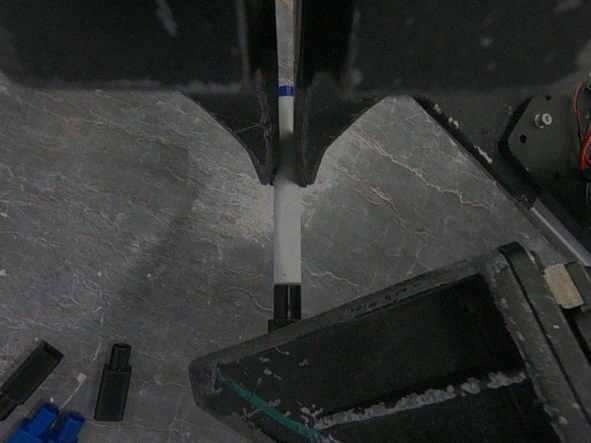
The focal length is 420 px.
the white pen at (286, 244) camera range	135 mm
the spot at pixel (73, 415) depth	184 mm
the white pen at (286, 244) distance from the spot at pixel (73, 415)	136 mm
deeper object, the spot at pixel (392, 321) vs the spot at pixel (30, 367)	the spot at pixel (30, 367)
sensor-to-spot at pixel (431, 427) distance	92 mm
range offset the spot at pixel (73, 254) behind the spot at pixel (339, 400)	92 mm
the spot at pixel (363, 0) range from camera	30 mm
